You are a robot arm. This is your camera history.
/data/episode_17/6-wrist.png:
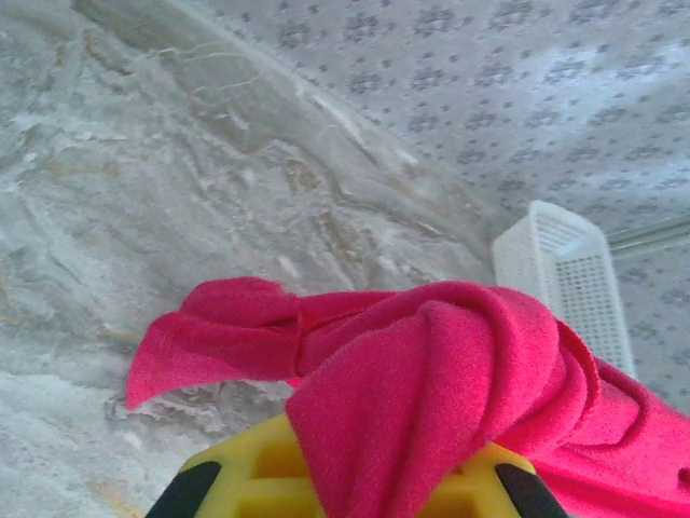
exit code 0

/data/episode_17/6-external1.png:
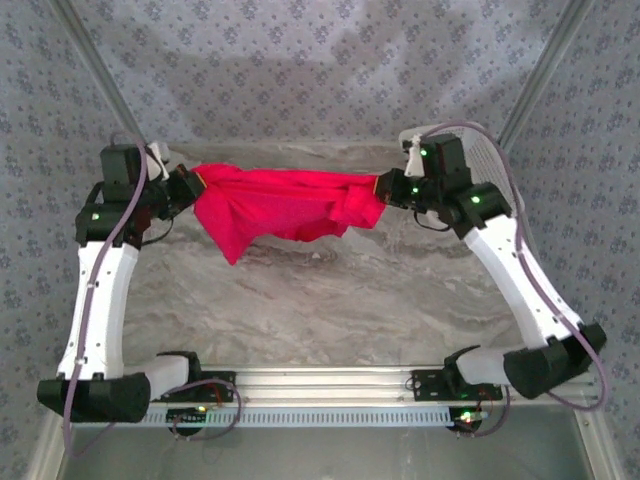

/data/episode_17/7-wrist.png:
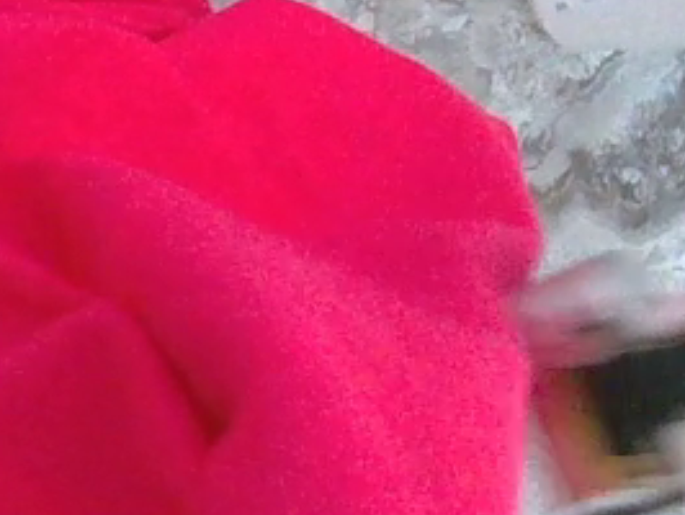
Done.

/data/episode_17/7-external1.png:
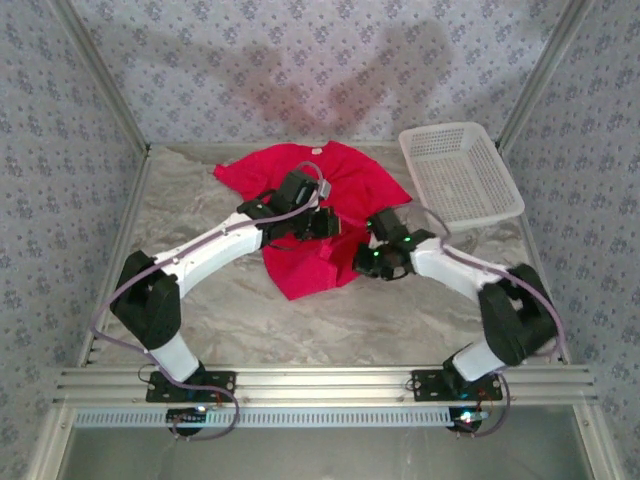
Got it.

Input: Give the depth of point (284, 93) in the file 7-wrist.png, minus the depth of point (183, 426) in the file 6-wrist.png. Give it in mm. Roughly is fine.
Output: -126 mm
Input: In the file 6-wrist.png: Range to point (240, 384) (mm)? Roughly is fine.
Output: 414 mm
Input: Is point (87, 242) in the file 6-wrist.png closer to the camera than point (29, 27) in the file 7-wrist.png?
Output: no
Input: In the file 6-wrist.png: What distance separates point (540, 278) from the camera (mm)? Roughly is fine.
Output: 612 mm
